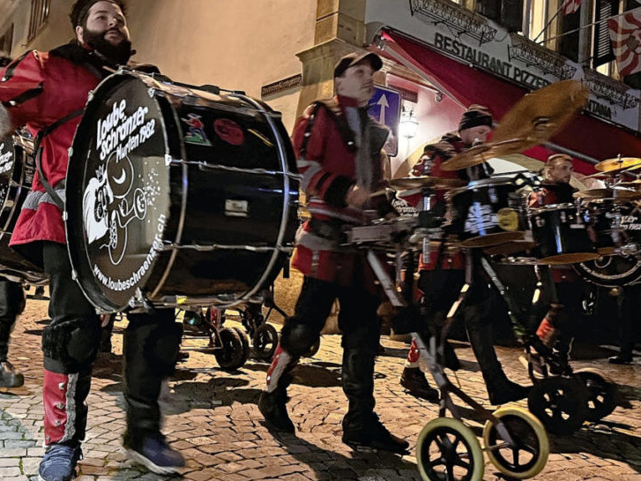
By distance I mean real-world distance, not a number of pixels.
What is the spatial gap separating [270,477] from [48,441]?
2.96ft

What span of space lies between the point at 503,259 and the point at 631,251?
2.30 meters

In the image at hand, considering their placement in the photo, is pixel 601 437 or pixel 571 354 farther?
pixel 571 354

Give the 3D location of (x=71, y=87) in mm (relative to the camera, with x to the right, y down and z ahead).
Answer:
(-1047, -642, 2765)

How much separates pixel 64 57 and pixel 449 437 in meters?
2.35

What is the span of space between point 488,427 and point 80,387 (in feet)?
5.81

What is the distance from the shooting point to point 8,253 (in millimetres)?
3255

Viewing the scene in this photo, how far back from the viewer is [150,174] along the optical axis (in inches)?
91.0

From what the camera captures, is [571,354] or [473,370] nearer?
[473,370]

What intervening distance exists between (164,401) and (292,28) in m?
7.96

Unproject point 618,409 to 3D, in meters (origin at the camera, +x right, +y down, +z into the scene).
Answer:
(2.14, 1.21, 4.96)

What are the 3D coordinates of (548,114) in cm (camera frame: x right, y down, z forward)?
(98, -54, 291)

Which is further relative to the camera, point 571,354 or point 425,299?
point 571,354

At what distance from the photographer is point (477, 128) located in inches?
166

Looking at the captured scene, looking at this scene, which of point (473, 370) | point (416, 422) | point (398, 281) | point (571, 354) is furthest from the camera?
point (571, 354)

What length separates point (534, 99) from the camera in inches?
116

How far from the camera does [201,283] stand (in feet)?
7.69

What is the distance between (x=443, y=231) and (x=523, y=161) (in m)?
9.70

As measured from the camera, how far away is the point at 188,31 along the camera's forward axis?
12.4 metres

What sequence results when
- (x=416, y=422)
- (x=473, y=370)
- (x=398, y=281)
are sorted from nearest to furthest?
(x=398, y=281), (x=416, y=422), (x=473, y=370)

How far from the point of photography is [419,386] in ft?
15.6

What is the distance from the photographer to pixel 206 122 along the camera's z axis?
2.37 m

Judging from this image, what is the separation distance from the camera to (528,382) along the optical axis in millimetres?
5769
